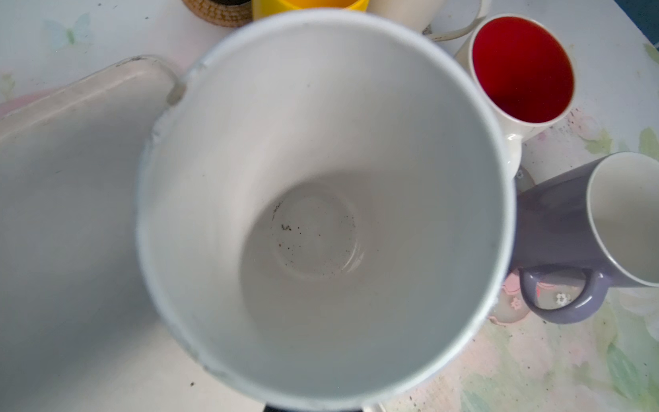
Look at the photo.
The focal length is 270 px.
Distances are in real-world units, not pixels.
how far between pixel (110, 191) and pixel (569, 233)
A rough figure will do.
approx. 14 inches
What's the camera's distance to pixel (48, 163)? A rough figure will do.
approx. 8 inches
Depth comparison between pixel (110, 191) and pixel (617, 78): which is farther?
pixel (617, 78)
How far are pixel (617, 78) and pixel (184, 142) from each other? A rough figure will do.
approx. 20 inches
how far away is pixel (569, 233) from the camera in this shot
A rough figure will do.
approx. 8 inches
